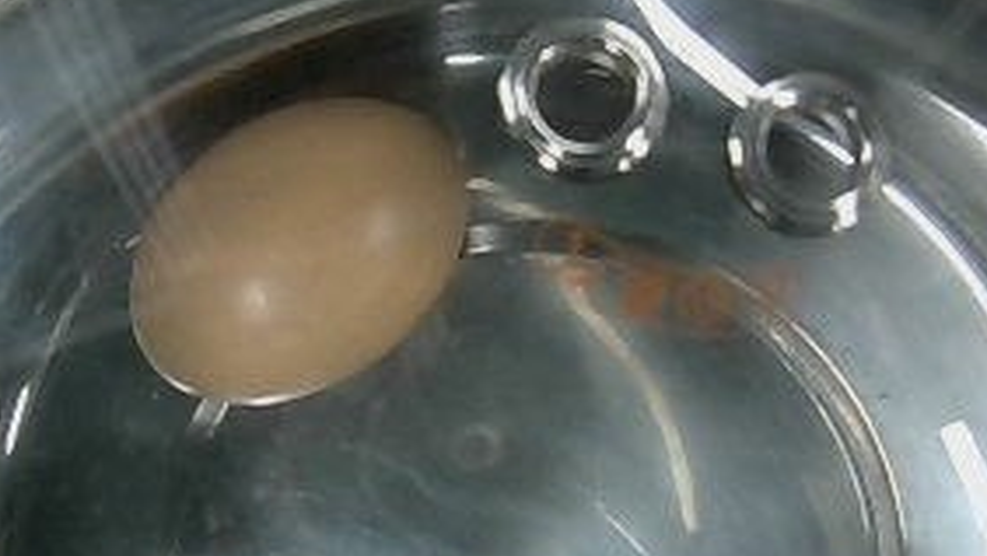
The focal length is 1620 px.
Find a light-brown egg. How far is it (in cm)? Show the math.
Position in the image: (299, 253)
Opposite edges: (138, 250), (460, 250)
Size in the image = 460 - 138 = 322 px
Physical size ≈ 5.1 cm
Distance from the camera = focal length × physical size / size in the image = 1620 × 5.1 / 322 = 25.7 cm
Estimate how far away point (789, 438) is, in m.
0.270
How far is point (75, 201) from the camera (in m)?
0.231
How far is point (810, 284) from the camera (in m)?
0.254
